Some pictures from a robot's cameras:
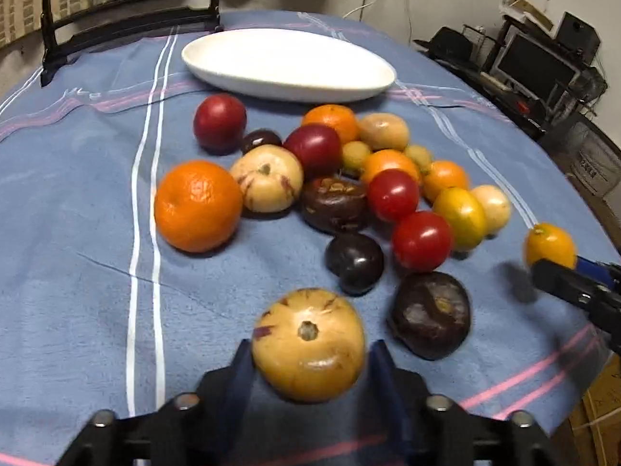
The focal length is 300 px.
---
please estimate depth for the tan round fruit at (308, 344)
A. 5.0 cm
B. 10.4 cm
B.

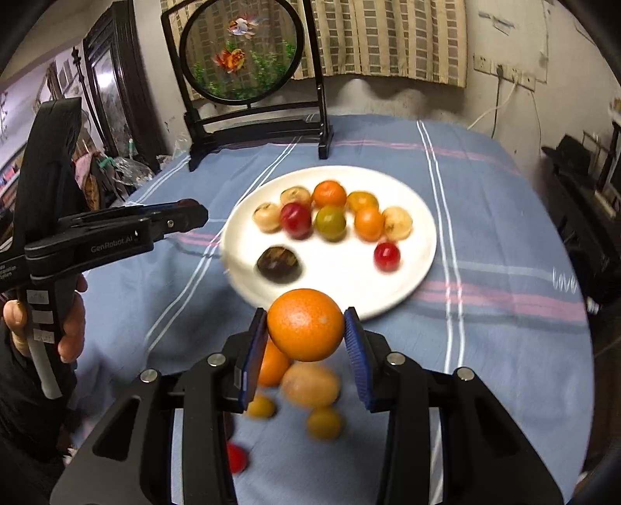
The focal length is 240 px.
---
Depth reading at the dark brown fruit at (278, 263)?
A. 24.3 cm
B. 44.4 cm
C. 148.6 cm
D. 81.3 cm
A.

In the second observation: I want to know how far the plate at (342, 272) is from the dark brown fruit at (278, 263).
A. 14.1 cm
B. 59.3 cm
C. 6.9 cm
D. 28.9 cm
C.

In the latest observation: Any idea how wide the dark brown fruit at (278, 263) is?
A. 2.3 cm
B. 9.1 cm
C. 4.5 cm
C.

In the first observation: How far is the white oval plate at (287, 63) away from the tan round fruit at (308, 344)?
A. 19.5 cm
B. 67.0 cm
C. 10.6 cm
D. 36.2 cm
D.

